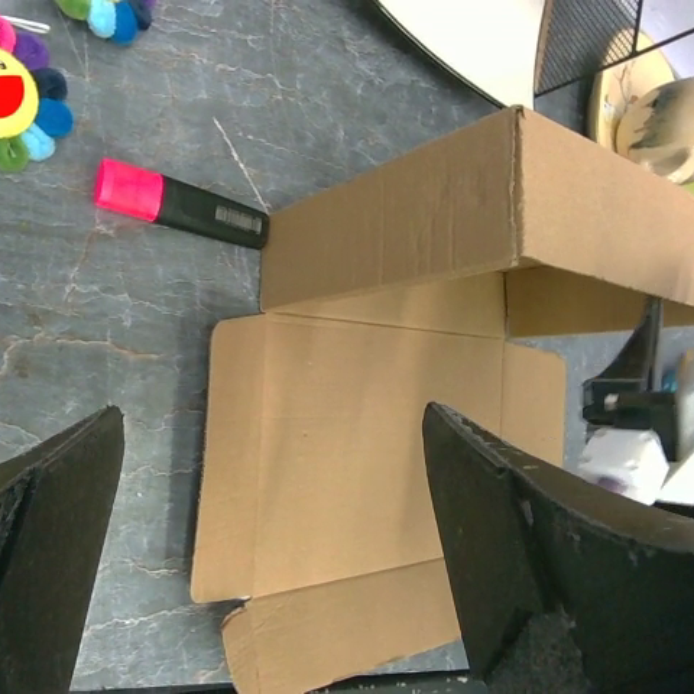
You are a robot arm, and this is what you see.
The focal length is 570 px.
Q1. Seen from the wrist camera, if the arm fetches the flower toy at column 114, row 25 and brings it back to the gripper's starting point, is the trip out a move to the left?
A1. yes

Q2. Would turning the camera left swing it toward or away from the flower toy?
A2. toward

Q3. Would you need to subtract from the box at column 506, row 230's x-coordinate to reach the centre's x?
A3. yes

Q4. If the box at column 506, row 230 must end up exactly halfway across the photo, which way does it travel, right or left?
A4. left

